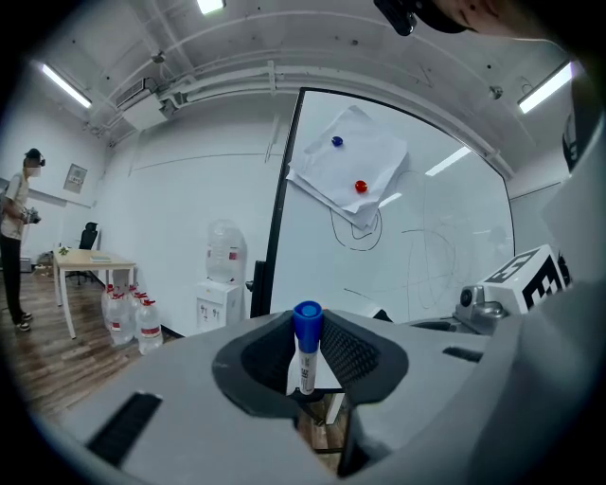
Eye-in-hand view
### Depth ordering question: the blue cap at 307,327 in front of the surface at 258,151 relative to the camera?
Yes

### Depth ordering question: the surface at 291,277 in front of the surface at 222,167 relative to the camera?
Yes

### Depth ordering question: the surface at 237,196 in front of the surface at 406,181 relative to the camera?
No

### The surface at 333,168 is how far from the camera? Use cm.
31.4 centimetres

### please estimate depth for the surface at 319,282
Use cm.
29.1 centimetres

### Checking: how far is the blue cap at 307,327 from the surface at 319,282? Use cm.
19.8 centimetres

